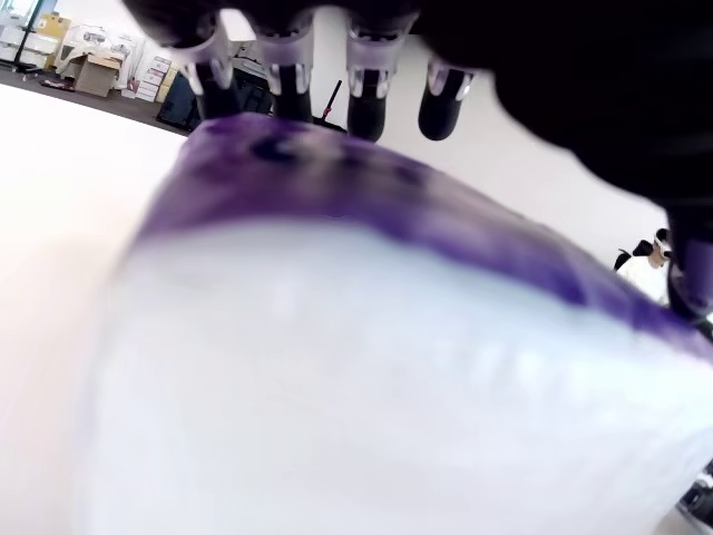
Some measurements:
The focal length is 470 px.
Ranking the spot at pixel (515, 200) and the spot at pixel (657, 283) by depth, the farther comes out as the spot at pixel (515, 200).
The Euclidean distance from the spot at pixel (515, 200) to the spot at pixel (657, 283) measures 1.62 m.
